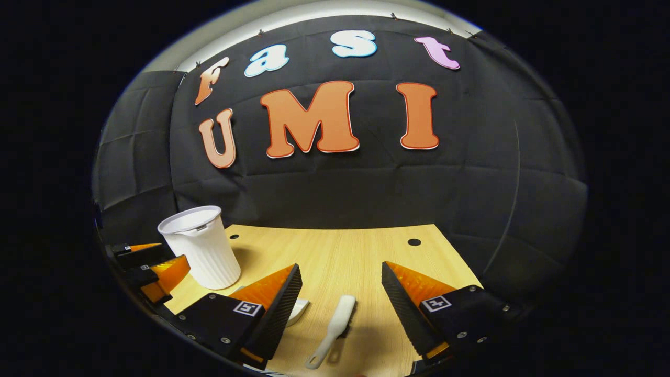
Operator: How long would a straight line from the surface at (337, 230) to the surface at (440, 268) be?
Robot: roughly 44.7 centimetres
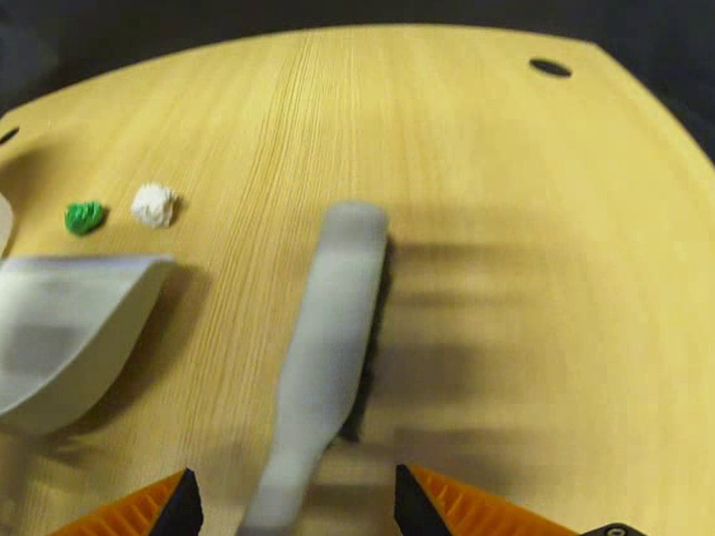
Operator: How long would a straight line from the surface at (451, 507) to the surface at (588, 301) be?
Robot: roughly 18.9 centimetres
